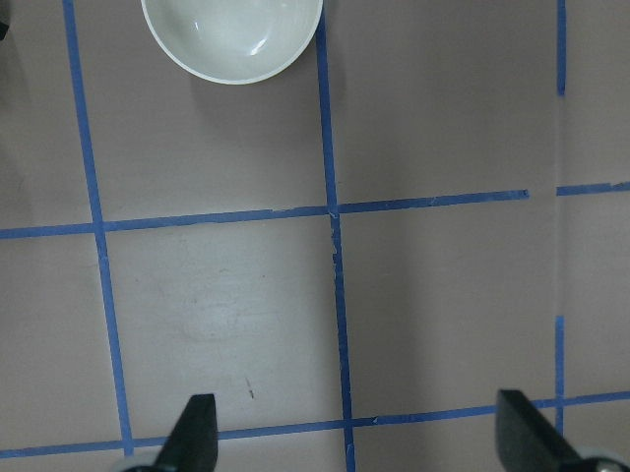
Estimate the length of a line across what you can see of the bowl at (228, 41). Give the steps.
True size ≈ 12.7 cm
Edge pixels: (157, 42), (309, 42)
Apparent size = 309 − 157 = 152 px
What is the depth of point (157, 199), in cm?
46.5
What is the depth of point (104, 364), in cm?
48.6
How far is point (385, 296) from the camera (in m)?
0.49
